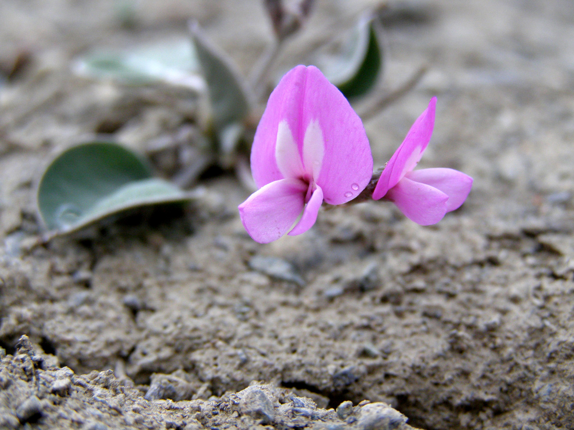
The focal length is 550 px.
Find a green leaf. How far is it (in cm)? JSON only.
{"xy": [98, 186], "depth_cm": 6.3}
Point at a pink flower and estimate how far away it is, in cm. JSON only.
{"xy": [304, 156], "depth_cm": 4.3}
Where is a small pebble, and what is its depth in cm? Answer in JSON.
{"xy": [276, 269], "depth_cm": 5.8}
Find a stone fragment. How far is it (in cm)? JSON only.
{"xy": [256, 404], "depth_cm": 4.1}
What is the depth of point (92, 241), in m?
0.060
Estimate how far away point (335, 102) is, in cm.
4.1
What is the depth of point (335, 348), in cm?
5.0
